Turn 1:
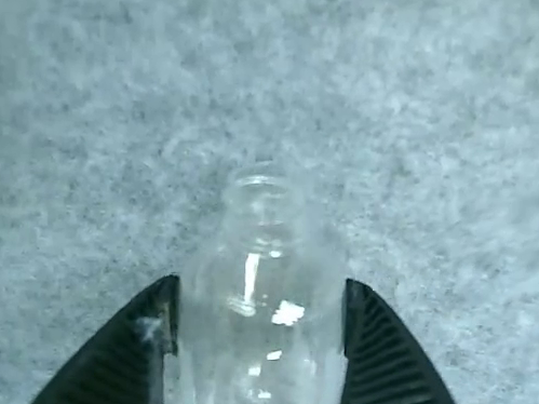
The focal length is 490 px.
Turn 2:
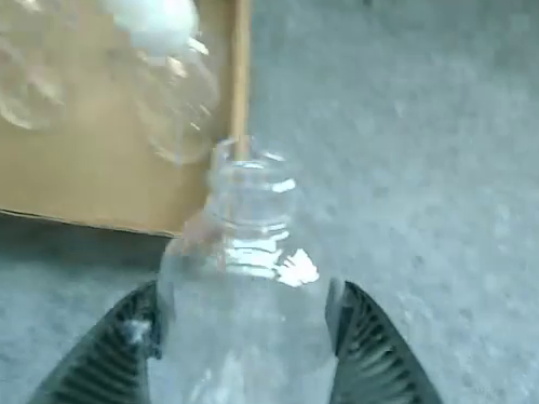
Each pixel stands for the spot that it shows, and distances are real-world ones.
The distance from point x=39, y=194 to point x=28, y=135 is 32 millimetres.
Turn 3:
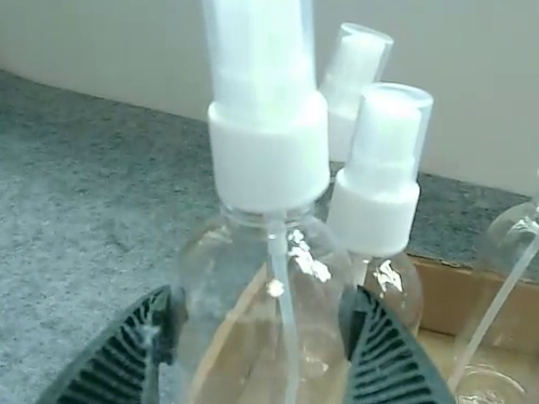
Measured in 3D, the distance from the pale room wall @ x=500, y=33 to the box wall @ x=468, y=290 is 194 millimetres.
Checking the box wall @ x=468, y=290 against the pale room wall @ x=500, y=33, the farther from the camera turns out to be the pale room wall.
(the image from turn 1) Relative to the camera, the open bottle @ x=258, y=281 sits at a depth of 133 millimetres.
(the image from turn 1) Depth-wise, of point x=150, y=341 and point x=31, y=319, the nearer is point x=150, y=341.
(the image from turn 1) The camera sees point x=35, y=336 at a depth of 158 millimetres.
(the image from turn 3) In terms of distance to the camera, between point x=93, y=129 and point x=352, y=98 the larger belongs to point x=93, y=129.
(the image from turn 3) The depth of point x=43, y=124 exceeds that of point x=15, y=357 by 234 millimetres.
